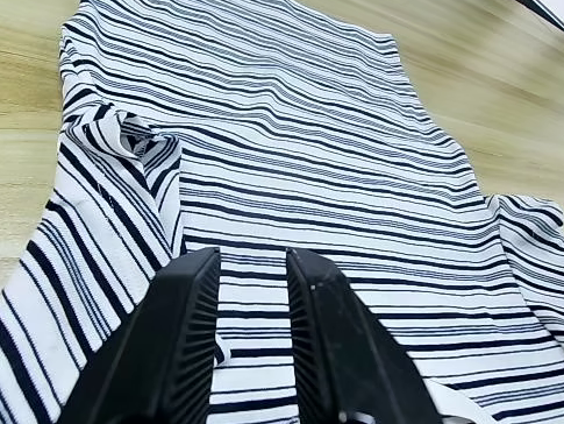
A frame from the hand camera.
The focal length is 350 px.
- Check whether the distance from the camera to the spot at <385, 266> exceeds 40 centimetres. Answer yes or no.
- No.
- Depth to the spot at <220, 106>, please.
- 23 centimetres.
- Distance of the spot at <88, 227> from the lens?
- 14 centimetres.
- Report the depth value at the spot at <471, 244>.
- 26 centimetres.
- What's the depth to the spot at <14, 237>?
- 13 centimetres.
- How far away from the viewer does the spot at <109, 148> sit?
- 15 centimetres.
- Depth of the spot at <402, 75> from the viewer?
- 39 centimetres.
